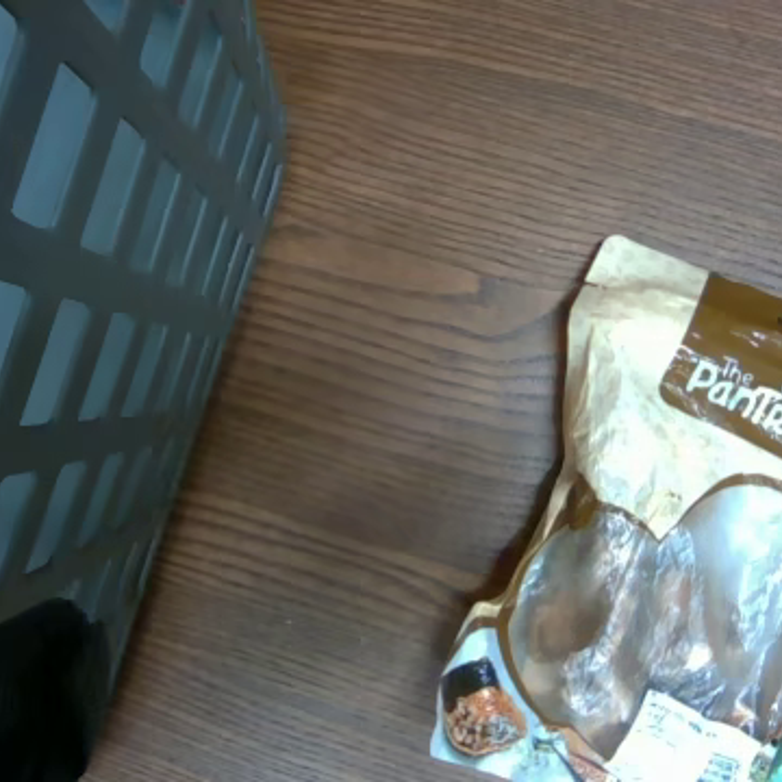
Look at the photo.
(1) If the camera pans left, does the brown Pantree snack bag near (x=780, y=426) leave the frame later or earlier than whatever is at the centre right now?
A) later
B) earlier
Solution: B
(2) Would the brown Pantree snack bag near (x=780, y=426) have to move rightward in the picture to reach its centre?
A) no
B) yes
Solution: A
